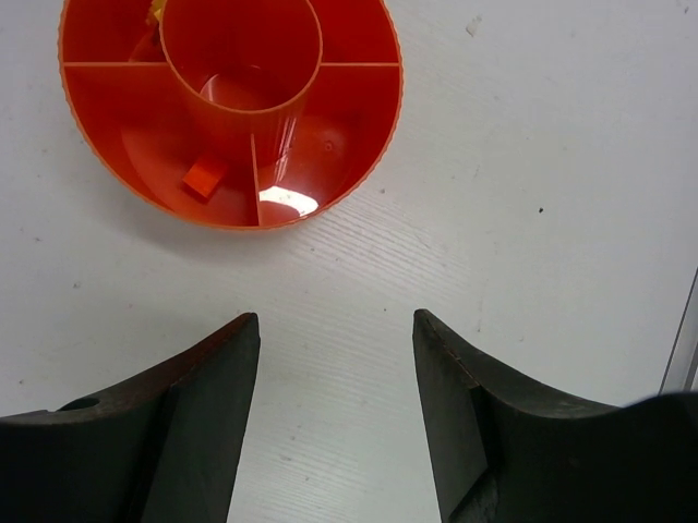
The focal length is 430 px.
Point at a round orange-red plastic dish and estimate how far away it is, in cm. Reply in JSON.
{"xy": [241, 113], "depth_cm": 16.5}
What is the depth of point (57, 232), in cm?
25.5
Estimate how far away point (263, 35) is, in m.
0.209
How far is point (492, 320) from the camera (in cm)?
32.2
